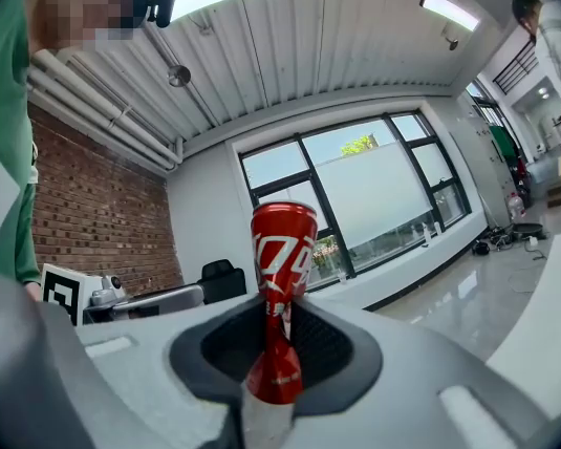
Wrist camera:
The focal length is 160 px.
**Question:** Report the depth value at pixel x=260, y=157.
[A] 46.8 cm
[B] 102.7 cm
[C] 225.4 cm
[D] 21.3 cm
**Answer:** [C]

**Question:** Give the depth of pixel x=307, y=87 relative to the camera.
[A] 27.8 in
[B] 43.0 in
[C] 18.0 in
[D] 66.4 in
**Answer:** [D]

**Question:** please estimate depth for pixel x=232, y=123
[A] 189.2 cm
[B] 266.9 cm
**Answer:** [A]

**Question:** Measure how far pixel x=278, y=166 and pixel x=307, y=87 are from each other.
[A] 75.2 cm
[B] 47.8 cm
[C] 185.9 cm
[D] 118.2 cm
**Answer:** [D]

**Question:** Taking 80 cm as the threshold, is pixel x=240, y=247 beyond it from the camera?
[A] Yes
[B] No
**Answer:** [A]

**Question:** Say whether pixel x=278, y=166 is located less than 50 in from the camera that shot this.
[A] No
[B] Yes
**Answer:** [A]

